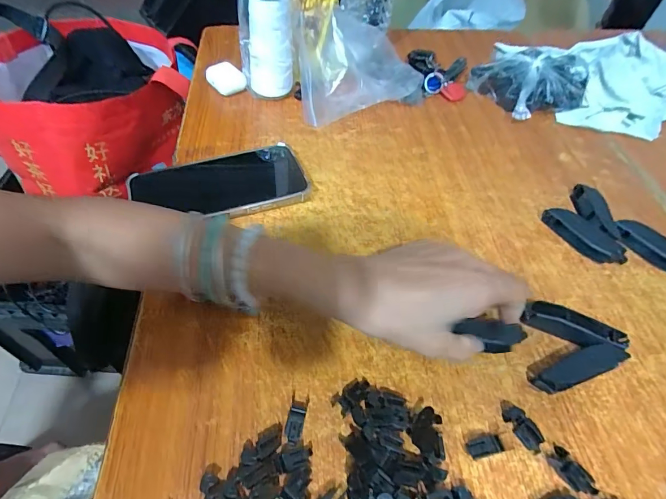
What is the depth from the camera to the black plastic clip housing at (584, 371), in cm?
27.8
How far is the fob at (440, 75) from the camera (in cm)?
50.7
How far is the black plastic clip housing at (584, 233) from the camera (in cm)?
34.7
